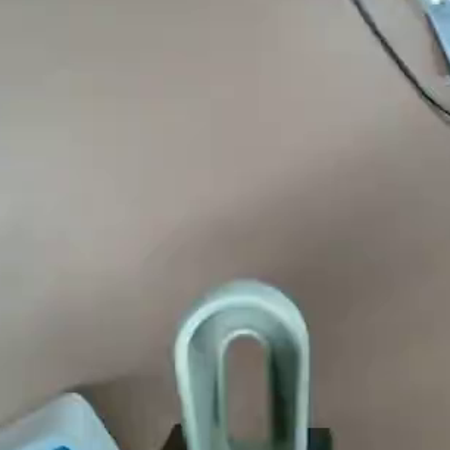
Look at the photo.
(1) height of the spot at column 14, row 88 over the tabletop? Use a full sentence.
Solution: Relative to the tabletop, the height of the spot at column 14, row 88 is 0 millimetres.
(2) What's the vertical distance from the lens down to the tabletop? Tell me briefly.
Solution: The lens's height over the tabletop is 524 millimetres.
